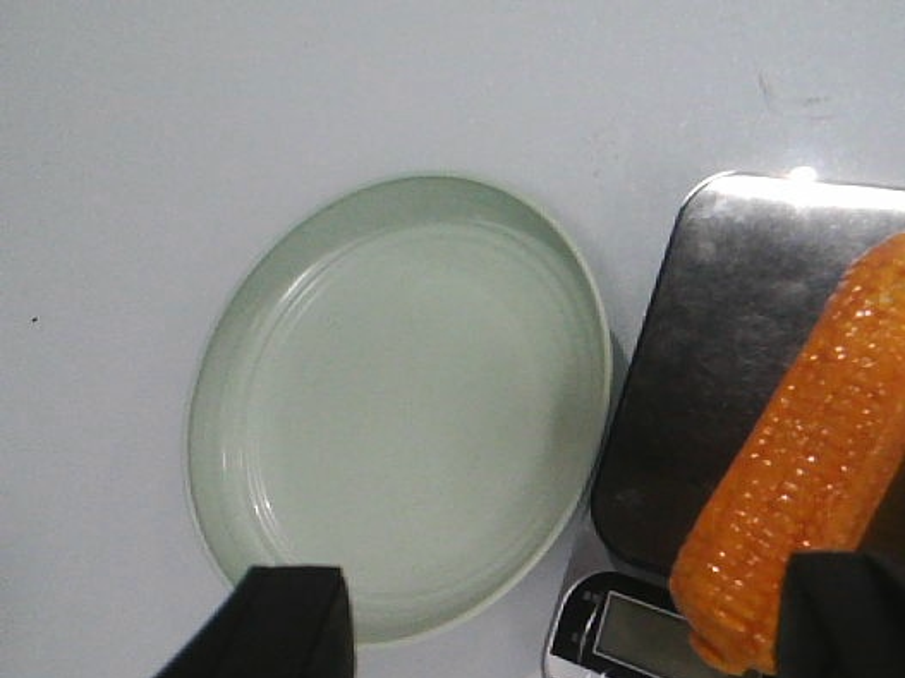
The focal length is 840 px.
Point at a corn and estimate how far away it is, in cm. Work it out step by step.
Position in the image: (802, 488)
Edge pixels: (765, 408), (888, 483)
Size in the image = sqrt((888 - 765)**2 + (483 - 408)**2) = 144 px
Actual size ~ 3.7 cm
Depth = focal length * actual size / size in the image = 840 * 3.7 / 144 = 21.6 cm
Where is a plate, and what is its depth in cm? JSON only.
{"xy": [402, 390], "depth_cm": 36.1}
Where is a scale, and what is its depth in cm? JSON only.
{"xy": [761, 248], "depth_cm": 28.5}
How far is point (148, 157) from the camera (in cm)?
48.3
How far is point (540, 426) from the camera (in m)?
0.333
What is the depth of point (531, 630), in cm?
31.9
